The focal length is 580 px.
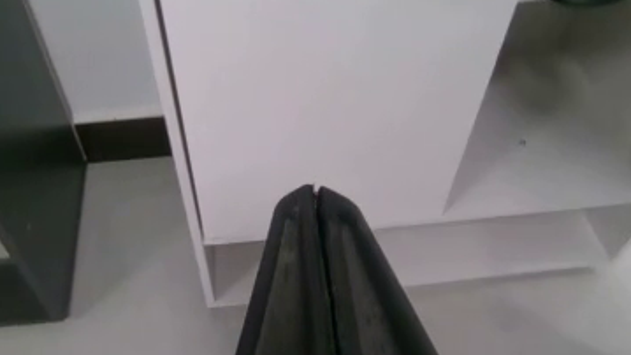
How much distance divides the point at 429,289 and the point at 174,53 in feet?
1.302

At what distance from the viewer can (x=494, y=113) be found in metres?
0.613

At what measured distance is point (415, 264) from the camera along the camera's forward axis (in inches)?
24.00

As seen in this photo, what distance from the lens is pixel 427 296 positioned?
2.039ft

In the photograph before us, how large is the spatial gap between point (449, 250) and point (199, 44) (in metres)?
0.372

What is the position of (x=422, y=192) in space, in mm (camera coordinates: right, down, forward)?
(89, 14, 496)

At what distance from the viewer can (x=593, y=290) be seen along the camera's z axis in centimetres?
63.2

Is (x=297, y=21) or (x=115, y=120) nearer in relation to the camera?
(x=297, y=21)

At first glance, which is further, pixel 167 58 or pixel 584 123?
pixel 584 123

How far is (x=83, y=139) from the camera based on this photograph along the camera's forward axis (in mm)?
692

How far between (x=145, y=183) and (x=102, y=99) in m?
0.112

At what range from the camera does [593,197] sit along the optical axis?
548mm

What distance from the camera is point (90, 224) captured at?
653 millimetres

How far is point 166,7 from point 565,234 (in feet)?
1.611

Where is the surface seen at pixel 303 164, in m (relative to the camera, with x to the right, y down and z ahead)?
(-0.011, -0.009, 0.446)

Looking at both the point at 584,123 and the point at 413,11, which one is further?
the point at 584,123

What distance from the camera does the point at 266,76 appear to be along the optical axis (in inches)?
15.00

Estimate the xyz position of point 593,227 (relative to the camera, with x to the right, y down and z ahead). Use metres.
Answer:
(0.296, 0.055, 0.635)

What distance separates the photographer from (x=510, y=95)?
0.630m

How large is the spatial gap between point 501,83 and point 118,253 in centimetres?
46.1

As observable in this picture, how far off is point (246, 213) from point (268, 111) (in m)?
0.109
